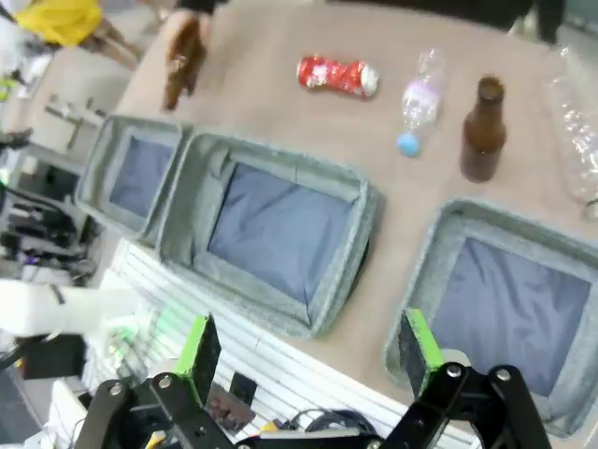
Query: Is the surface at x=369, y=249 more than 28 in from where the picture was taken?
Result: Nope.
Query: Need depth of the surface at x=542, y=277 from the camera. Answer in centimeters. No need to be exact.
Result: 36 cm.
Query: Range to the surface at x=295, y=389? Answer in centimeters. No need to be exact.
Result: 62 cm.
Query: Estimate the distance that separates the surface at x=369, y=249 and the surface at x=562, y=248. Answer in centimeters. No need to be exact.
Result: 26 cm.
